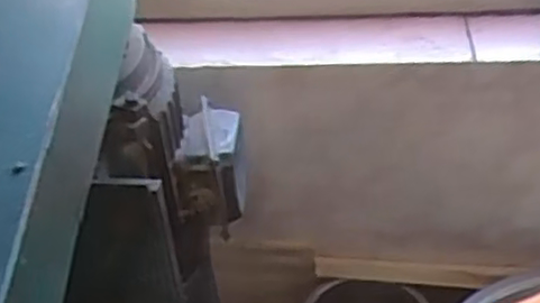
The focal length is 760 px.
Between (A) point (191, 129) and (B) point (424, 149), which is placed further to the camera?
(B) point (424, 149)

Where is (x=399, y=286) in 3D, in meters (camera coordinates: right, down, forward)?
(0.184, 0.194, 1.084)

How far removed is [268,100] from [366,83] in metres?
0.125

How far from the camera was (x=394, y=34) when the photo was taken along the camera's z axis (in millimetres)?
945

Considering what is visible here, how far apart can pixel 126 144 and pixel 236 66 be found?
279 mm

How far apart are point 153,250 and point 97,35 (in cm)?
21.3

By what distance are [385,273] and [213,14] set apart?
1.434 feet

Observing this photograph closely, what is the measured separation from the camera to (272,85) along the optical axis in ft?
3.102

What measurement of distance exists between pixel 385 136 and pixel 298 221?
18.7 centimetres

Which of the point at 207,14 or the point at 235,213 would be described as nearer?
the point at 235,213

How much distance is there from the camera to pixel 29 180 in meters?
0.454

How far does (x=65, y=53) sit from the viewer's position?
0.545 metres

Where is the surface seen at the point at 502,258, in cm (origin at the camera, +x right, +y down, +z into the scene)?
(31.9, 14.8, 104.8)

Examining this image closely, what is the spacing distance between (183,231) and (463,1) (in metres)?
0.470

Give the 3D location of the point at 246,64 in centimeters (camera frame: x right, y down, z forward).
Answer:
(-2.9, -10.7, 93.3)

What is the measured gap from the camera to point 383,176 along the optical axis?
1.014 metres

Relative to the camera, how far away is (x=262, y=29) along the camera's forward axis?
0.985 metres

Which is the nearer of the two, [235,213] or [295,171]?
[235,213]

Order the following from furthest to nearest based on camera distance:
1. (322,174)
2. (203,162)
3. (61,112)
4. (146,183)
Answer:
(322,174), (203,162), (146,183), (61,112)

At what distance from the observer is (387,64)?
2.988ft

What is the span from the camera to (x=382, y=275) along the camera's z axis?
1.087 meters

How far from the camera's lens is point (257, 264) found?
3.558 ft

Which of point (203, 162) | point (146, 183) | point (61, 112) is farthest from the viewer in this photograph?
point (203, 162)
